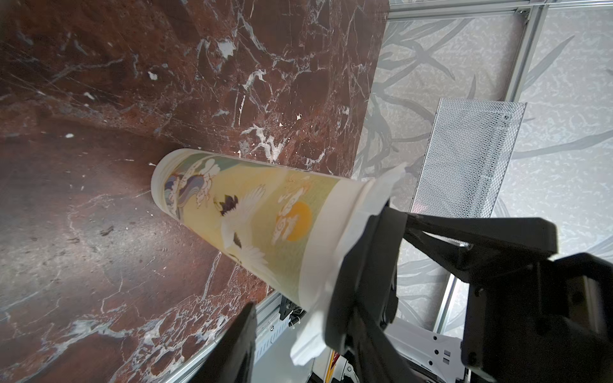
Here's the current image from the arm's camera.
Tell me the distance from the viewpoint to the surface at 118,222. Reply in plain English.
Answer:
In camera coordinates, the surface at 118,222 has a depth of 16.4 cm.
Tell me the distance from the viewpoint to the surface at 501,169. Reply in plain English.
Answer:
In camera coordinates, the surface at 501,169 has a depth of 54.2 cm.
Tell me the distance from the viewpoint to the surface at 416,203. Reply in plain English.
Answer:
In camera coordinates, the surface at 416,203 has a depth of 62.3 cm.
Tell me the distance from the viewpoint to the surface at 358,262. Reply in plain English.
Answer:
In camera coordinates, the surface at 358,262 has a depth of 8.9 cm.
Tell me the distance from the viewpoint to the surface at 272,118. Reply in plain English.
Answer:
In camera coordinates, the surface at 272,118 has a depth of 29.3 cm.
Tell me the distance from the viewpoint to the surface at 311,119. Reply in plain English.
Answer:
In camera coordinates, the surface at 311,119 has a depth of 39.1 cm.
